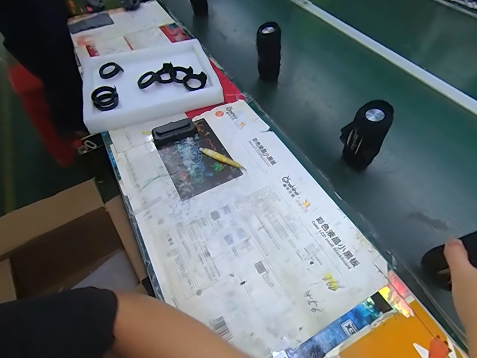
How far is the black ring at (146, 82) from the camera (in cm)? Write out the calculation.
Opposite edges: (138, 85), (156, 73)
Actual size parallel to the image plane ≈ 6.1 cm
Size in the image = √((156 − 138)² + (85 − 73)²) = 22 px
Focal length ≈ 260 px
Depth = focal length × actual size / size in the image = 260 × 6.1 / 22 = 72.1 cm
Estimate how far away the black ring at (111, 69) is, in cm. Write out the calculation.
Opposite edges: (100, 76), (119, 65)
Actual size parallel to the image plane ≈ 6.5 cm
Size in the image = √((119 − 100)² + (76 − 65)²) = 22 px
Depth = focal length × actual size / size in the image = 260 × 6.5 / 22 = 76.8 cm
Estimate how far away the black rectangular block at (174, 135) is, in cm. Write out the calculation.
Opposite edges: (153, 140), (194, 124)
Actual size parallel to the image plane ≈ 10.9 cm
Size in the image = √((194 − 153)² + (140 − 124)²) = 44 px
Depth = focal length × actual size / size in the image = 260 × 10.9 / 44 = 64.4 cm
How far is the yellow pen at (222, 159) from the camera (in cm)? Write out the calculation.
Opposite edges: (199, 148), (244, 168)
Actual size parallel to the image plane ≈ 11.3 cm
Size in the image = √((244 − 199)² + (168 − 148)²) = 49 px
Depth = focal length × actual size / size in the image = 260 × 11.3 / 49 = 60.0 cm
